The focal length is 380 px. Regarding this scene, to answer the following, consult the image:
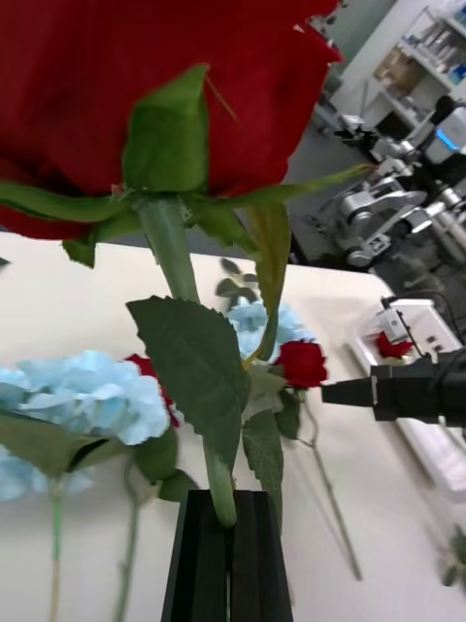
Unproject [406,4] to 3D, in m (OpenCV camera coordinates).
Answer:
(2.554, -4.475, 5.491)

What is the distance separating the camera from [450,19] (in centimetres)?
519.2

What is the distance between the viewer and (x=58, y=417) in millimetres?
276

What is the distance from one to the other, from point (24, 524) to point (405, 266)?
3.887m

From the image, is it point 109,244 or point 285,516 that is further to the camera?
point 109,244

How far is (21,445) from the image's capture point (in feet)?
0.919

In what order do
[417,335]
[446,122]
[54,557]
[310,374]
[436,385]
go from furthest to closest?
1. [446,122]
2. [417,335]
3. [310,374]
4. [436,385]
5. [54,557]

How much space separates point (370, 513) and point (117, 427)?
16.87 inches

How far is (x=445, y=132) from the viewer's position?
194.3 centimetres

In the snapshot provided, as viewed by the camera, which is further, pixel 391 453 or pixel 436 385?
pixel 391 453

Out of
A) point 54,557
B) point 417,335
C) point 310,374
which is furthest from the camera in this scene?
point 417,335

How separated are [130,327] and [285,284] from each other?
1.329 feet

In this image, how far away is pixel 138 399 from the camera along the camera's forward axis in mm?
322

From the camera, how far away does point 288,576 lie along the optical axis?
422 mm

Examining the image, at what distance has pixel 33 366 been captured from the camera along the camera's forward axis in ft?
0.907

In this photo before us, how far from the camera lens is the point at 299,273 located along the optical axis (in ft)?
2.847

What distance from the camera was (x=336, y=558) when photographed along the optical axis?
0.473m

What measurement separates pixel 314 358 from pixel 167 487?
0.264m

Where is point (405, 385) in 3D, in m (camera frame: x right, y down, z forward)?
(0.195, 0.083, 0.425)

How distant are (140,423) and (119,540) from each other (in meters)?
0.121

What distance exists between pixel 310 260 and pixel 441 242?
188.0 cm

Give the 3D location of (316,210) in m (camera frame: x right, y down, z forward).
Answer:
(0.765, -0.908, 3.423)

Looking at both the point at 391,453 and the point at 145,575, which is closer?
the point at 145,575
